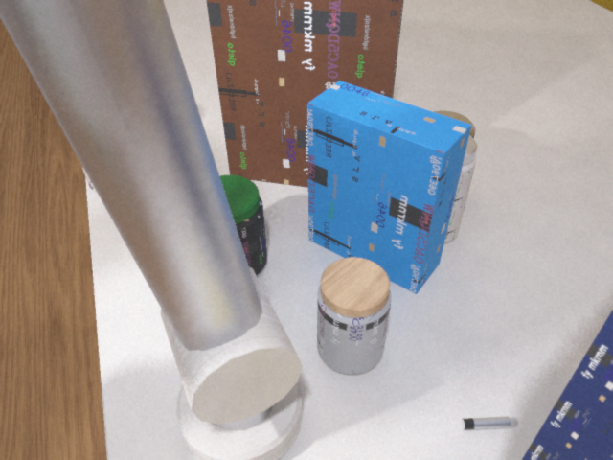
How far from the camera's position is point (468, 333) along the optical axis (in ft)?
1.936

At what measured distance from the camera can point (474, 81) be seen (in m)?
1.007

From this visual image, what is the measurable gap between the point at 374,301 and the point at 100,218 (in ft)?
1.421

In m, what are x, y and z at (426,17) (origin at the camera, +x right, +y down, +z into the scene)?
(0.276, -0.487, 1.230)

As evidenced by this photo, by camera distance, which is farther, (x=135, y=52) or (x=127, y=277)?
(x=127, y=277)

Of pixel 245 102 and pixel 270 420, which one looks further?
pixel 245 102

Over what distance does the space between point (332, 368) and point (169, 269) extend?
0.925 ft

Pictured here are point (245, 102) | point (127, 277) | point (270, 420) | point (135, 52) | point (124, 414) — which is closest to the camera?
point (135, 52)

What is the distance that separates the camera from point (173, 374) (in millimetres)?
557

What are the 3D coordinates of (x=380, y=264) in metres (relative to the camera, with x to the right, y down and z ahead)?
(0.088, 0.041, 0.639)

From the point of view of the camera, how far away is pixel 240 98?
70.2 centimetres

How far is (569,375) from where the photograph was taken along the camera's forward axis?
552 mm

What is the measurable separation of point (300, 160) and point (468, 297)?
0.958 feet

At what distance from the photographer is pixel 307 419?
0.519 m

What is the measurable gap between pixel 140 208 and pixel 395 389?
0.357m

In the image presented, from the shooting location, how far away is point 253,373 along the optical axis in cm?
39.6

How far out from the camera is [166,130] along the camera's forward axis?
26.0 centimetres
